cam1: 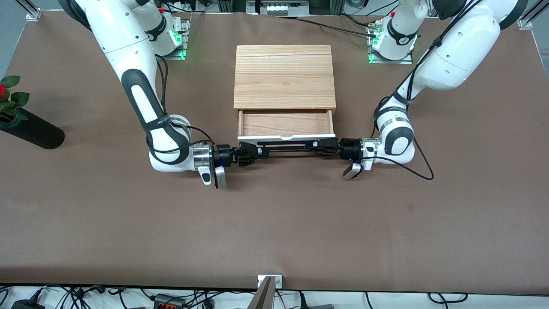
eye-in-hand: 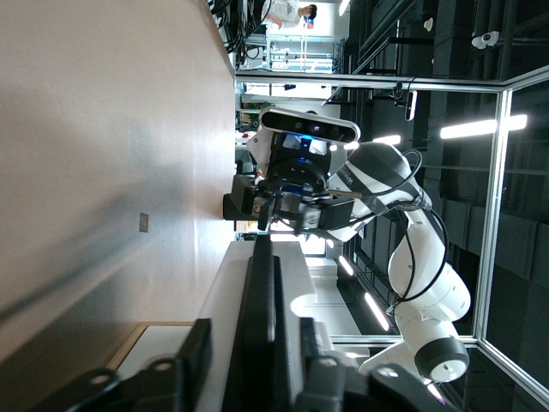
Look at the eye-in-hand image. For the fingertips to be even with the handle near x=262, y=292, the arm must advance 21 millimetres.
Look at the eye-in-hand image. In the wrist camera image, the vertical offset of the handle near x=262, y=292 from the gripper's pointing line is 14 millimetres up.
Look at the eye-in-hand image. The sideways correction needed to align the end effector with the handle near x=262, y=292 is 2 millimetres right.
